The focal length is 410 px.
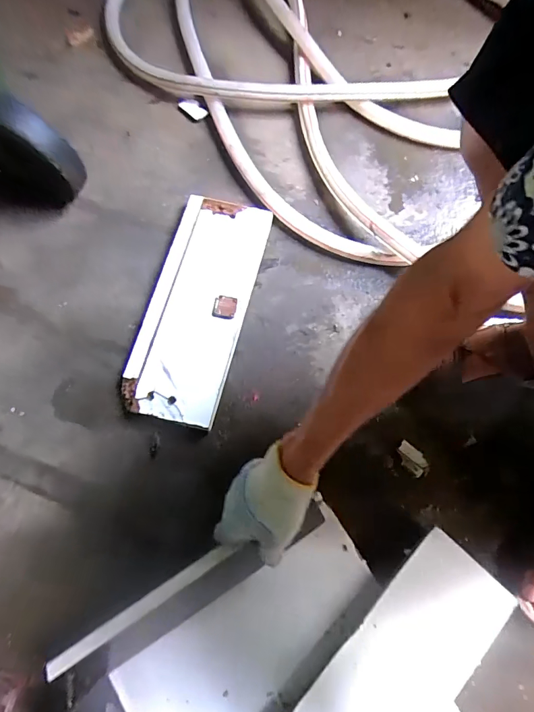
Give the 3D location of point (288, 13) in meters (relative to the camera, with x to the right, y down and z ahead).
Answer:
(0.043, -0.701, 0.844)

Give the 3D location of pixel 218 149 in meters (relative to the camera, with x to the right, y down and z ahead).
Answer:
(-0.094, -0.398, 0.794)

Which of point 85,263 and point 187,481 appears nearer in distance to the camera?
point 187,481

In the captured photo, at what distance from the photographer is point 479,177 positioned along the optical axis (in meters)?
0.344

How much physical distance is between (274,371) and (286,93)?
20.96 inches

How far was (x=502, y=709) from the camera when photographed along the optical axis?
51.2cm

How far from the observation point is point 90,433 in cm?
62.3

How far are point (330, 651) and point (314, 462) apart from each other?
0.283 meters

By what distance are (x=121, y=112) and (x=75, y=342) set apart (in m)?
0.489

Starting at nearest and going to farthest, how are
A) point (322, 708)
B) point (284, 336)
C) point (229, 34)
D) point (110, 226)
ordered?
point (322, 708) → point (284, 336) → point (110, 226) → point (229, 34)

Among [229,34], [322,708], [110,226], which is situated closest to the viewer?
[322,708]

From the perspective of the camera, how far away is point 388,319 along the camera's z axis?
0.355 m

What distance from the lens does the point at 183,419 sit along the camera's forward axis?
603 millimetres

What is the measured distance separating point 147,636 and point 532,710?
0.488 meters

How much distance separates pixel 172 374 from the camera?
0.627 meters

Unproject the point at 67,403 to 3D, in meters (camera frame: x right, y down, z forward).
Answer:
(-0.308, 0.073, 0.637)

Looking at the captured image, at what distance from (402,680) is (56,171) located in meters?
0.852

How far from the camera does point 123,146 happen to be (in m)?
0.786

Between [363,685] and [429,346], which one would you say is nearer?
[429,346]

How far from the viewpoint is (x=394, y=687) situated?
1.640ft

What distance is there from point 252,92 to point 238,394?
0.569 meters

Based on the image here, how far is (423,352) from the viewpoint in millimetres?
366

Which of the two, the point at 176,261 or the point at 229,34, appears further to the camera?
the point at 229,34
